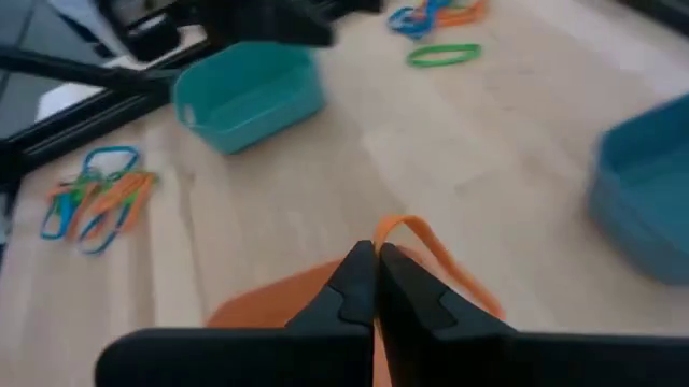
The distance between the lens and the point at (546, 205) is 10.5 inches.
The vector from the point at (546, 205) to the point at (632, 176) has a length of 2.5 inches.
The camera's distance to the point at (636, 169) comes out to 10.1 inches.
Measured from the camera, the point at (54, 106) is 21.6 inches away.
